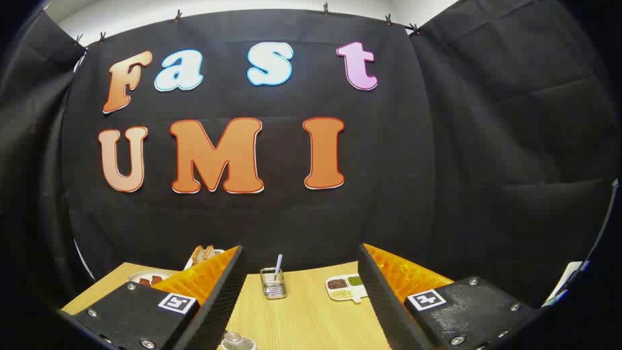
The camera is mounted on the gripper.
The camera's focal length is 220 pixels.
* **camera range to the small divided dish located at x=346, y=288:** 61 centimetres
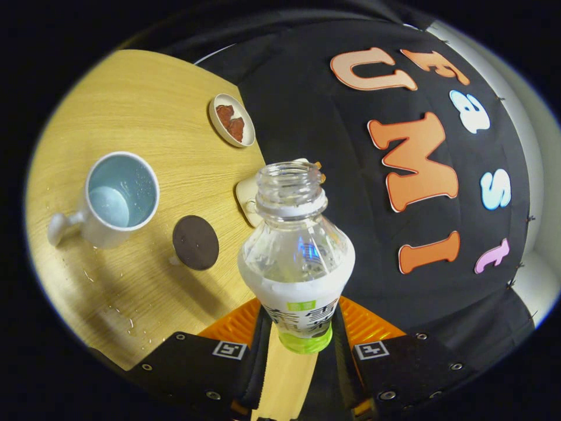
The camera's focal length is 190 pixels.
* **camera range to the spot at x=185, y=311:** 22 centimetres
